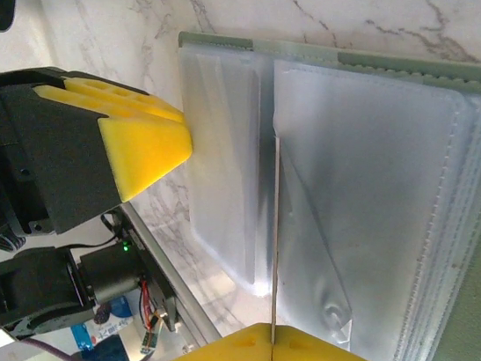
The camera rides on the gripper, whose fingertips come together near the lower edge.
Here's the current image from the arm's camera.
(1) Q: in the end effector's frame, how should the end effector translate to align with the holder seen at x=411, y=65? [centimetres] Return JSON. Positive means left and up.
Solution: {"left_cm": -3.1, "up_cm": 6.9}
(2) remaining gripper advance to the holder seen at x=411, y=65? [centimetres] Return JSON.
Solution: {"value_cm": 1.4}
